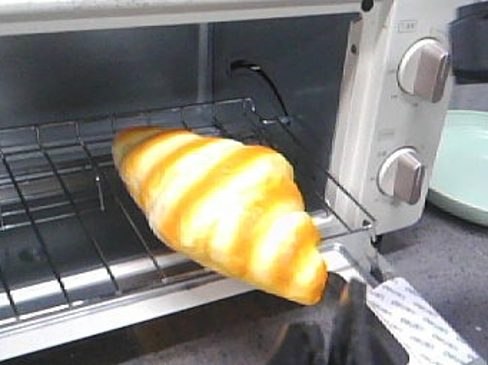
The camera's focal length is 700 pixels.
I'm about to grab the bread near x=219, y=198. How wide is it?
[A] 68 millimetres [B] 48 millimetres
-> A
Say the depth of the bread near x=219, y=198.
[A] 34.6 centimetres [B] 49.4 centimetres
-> A
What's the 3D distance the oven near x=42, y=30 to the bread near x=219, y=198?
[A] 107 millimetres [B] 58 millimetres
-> A
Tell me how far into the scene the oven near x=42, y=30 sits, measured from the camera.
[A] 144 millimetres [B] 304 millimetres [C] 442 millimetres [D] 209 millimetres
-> B
